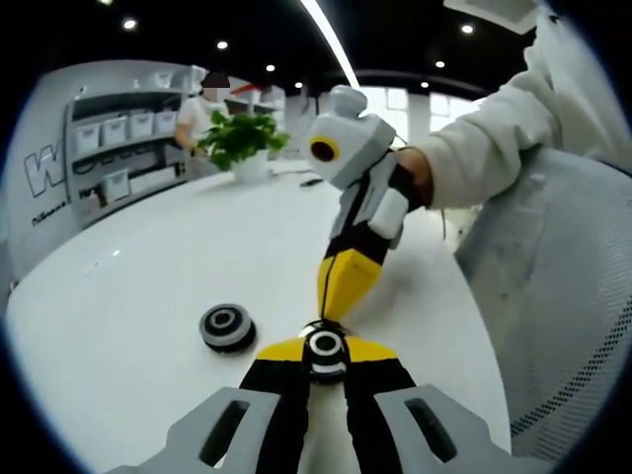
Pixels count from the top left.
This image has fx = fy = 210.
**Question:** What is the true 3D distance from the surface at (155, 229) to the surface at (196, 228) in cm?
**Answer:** 13.3 centimetres

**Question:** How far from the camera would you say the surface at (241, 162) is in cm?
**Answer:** 71.0 centimetres

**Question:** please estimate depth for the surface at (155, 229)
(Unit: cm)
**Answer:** 36.8 centimetres

